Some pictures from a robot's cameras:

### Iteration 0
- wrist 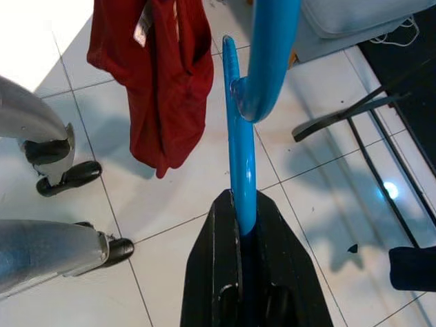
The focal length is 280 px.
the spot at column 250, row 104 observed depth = 64 mm
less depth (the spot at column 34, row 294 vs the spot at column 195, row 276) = the spot at column 195, row 276

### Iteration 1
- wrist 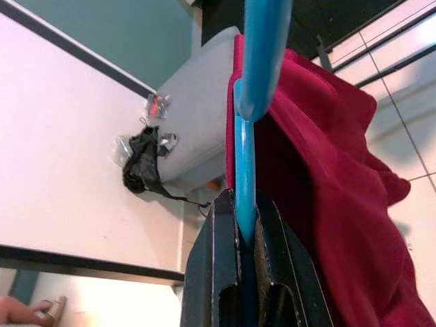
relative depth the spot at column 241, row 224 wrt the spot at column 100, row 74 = -1135 mm
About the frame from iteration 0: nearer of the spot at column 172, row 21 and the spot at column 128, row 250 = the spot at column 172, row 21
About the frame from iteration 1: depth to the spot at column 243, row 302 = 73 mm

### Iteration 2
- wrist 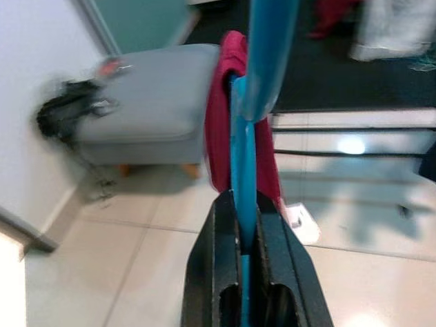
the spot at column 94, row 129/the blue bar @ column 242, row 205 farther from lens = the spot at column 94, row 129
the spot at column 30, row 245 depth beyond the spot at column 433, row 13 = 522 mm
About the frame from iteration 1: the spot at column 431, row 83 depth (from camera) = 806 mm
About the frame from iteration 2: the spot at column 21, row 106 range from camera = 937 mm
